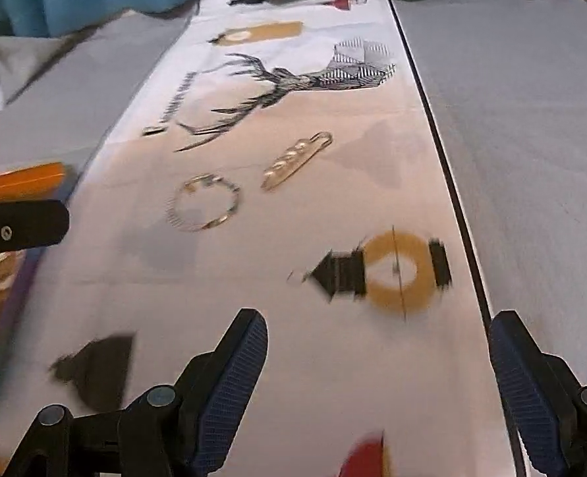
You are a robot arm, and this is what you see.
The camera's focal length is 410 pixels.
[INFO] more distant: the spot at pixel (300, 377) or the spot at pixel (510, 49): The spot at pixel (510, 49).
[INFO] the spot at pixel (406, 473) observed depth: 6 in.
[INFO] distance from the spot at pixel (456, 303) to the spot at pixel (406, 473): 4 in.
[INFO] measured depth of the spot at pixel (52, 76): 22 in.
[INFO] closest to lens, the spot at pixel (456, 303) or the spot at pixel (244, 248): The spot at pixel (456, 303).
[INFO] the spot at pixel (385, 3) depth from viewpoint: 20 in.
